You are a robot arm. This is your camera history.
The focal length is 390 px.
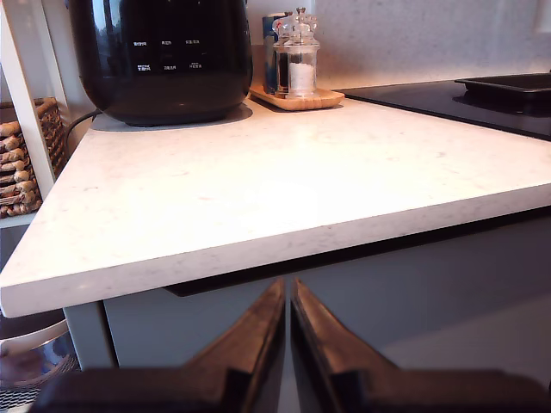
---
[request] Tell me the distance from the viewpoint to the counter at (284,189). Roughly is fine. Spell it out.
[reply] Twenty-nine centimetres.
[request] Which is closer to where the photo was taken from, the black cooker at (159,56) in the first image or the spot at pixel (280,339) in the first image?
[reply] The spot at pixel (280,339) in the first image.
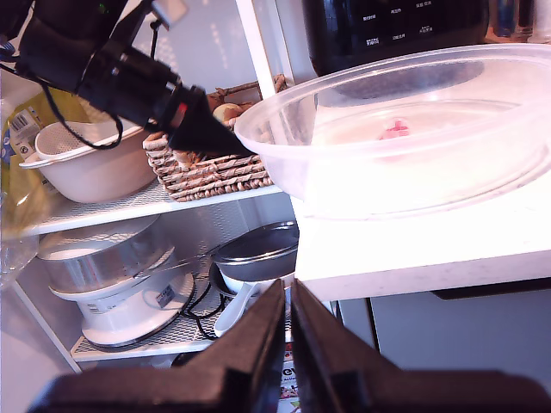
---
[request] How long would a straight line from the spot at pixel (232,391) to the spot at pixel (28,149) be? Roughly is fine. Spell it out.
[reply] Eighty-three centimetres.
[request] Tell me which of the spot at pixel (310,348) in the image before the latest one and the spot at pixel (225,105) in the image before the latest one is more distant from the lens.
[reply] The spot at pixel (225,105) in the image before the latest one.
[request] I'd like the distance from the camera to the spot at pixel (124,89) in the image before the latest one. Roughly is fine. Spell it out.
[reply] Fifty-one centimetres.
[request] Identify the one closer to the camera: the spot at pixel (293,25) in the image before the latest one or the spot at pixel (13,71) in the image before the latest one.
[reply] The spot at pixel (13,71) in the image before the latest one.
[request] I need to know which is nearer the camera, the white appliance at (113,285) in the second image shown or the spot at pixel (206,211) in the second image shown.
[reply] The white appliance at (113,285) in the second image shown.
